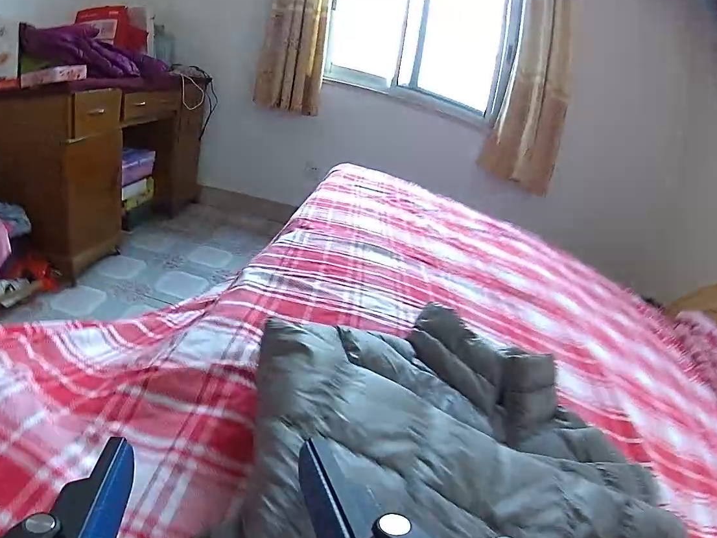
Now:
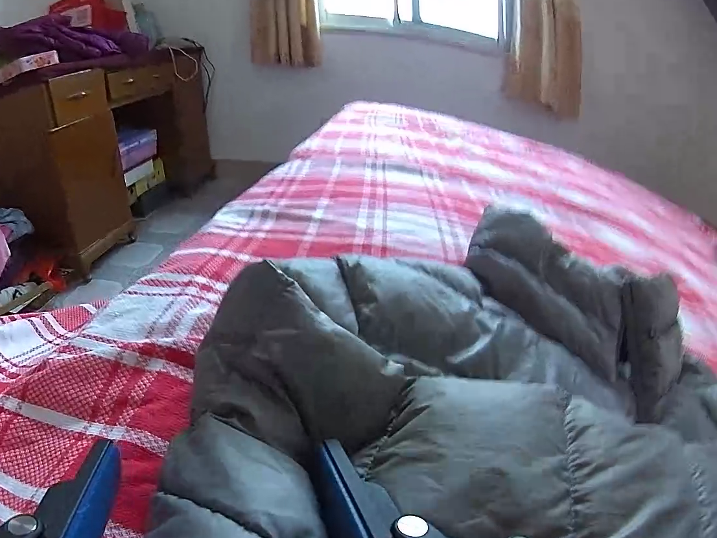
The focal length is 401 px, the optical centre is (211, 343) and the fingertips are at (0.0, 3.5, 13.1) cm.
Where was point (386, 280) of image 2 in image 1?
[363, 341]
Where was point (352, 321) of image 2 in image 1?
[345, 362]
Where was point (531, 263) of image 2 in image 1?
[447, 341]
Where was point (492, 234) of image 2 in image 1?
[426, 321]
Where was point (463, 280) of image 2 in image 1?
[403, 347]
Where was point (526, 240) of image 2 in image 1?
[446, 327]
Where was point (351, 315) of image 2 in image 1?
[344, 358]
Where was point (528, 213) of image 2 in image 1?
[453, 313]
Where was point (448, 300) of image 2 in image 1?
[394, 356]
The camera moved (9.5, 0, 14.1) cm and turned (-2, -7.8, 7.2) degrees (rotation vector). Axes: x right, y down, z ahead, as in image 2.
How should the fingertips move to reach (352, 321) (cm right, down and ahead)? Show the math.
Match in image 1: (345, 362)
Lens distortion: too large to triangulate
Depth ≈ 16.1 cm
Right of the camera ≈ 6.0 cm
Down from the camera ≈ -0.9 cm
From the fingertips = (right, down, depth) - fingertips = (6.0, -0.9, 16.1) - (0.0, 3.5, 13.1) = (6.0, -4.4, 3.0) cm
Would closing now pinch that exact spot? no
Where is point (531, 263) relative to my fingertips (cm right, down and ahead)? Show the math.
Match in image 1: (447, 341)
Lens distortion: too large to triangulate
Depth ≈ 16.6 cm
Right of the camera ≈ 17.8 cm
Down from the camera ≈ -4.5 cm
From the fingertips = (right, down, depth) - fingertips = (17.8, -4.5, 16.6) - (0.0, 3.5, 13.1) = (17.8, -8.0, 3.5) cm
Would closing now pinch that exact spot? no
